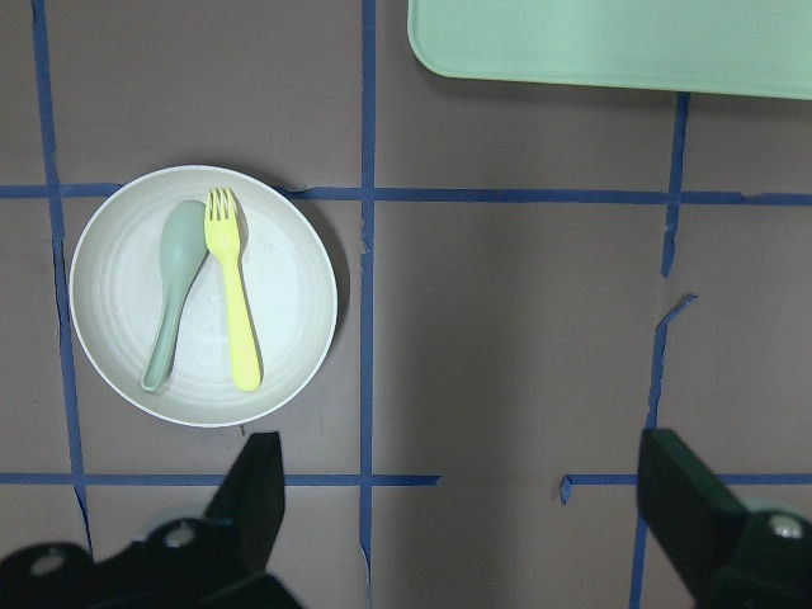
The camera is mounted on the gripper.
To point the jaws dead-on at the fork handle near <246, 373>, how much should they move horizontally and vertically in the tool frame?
Aligning the claw with the fork handle near <246, 373> in gripper coordinates takes 15.2 cm to the left and 8.0 cm down.
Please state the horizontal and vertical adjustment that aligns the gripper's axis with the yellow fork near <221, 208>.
To line the gripper up with the yellow fork near <221, 208> in its own frame, it should move 16.3 cm to the left and 4.8 cm up.
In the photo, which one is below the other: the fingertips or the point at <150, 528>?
In the photo, the point at <150, 528> is below the fingertips.
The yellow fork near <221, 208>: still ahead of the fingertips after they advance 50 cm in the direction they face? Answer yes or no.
no
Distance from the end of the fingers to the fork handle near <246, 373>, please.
I estimate 34.1 cm.
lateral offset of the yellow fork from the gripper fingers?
Roughly 16.3 cm to the left for the yellow fork.
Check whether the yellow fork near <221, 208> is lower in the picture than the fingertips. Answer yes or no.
No.
